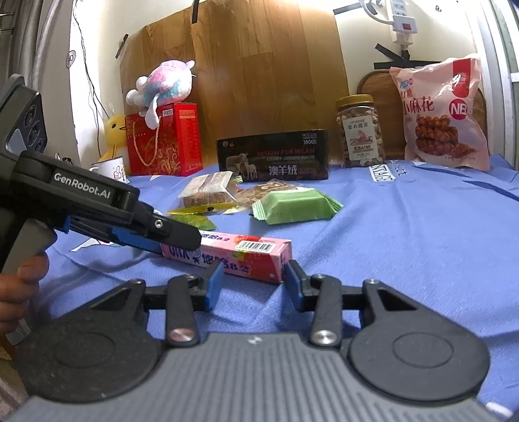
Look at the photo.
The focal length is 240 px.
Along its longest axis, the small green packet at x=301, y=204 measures 93 millimeters.
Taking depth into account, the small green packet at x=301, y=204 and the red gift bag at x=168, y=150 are 474 millimeters apart.
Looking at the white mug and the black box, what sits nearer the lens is the black box.
